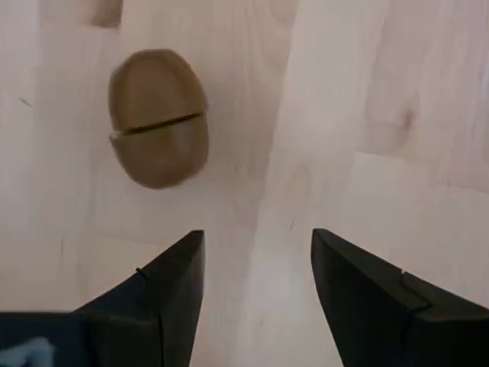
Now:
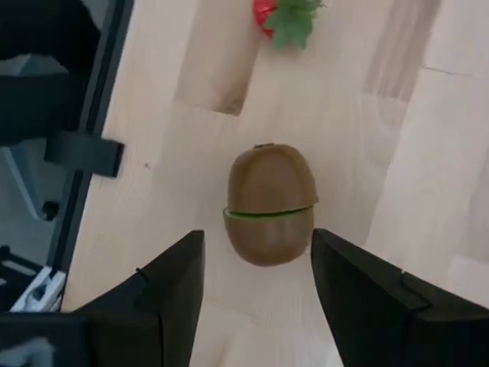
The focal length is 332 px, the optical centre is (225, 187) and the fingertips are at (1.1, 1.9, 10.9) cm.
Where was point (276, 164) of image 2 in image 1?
[154, 70]
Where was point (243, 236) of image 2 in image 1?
[133, 157]
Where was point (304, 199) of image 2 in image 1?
[189, 104]
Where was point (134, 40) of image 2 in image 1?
out of view
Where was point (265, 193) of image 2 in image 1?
[146, 103]
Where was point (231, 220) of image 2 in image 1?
[118, 143]
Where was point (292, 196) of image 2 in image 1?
[176, 103]
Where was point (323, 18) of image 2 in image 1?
out of view
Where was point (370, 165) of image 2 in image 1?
[268, 70]
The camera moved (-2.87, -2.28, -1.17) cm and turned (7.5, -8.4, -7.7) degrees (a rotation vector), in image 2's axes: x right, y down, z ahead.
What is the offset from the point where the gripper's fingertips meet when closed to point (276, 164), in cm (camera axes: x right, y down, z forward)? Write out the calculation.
Same point in image 1: (154, 70)
Lens distortion: small
With the camera's turn undone = (154, 70) rotated by (-7.5, 8.4, 7.7) degrees = (218, 114)
Parallax in x = 218 − 276 = -58 px
Pixels from centre = 218 − 225 = -7 px
Depth = (focal length × move right − pixels from centre × move ahead) ÷ parallax = (332 × (-2.87) − (-7) × (-1.17)) ÷ (-58) = (-952.84 − 8.19) ÷ (-58) = -961.03 ÷ (-58) = 16.6 cm
Right of the camera = (x − centre x) × depth ÷ focal length = (276 − 225) × 16.6 ÷ 332 = 2.6 cm
Down from the camera = (y − centre y) × depth ÷ focal length = (164 − 187) × 16.6 ÷ 332 = -1.2 cm
From the fingertips = (right, down, depth) − fingertips = (2.6, -1.2, 16.6) − (1.1, 1.9, 10.9) = (1.5, -3.1, 5.7) cm
Would closing now pinch that exact spot? no
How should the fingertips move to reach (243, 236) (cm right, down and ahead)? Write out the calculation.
Same point in image 1: (133, 157)
Lens distortion: small
With the camera's turn undone = (133, 157) rotated by (-7.5, 8.4, 7.7) degrees = (186, 192)
Parallax in x = 186 − 243 = -57 px
Pixels from centre = 186 − 225 = -39 px
Depth = (focal length × move right − pixels from centre × move ahead) ÷ parallax = (332 × (-2.87) − (-39) × (-1.17)) ÷ (-57) = (-952.84 − 45.63) ÷ (-57) = -998.47 ÷ (-57) = 17.5 cm
Right of the camera = (x − centre x) × depth ÷ focal length = (243 − 225) × 17.5 ÷ 332 = 0.9 cm
Down from the camera = (y − centre y) × depth ÷ focal length = (236 − 187) × 17.5 ÷ 332 = 2.6 cm
From the fingertips = (right, down, depth) − fingertips = (0.9, 2.6, 17.5) − (1.1, 1.9, 10.9) = (-0.2, 0.7, 6.6) cm
Would closing now pinch that exact spot? no
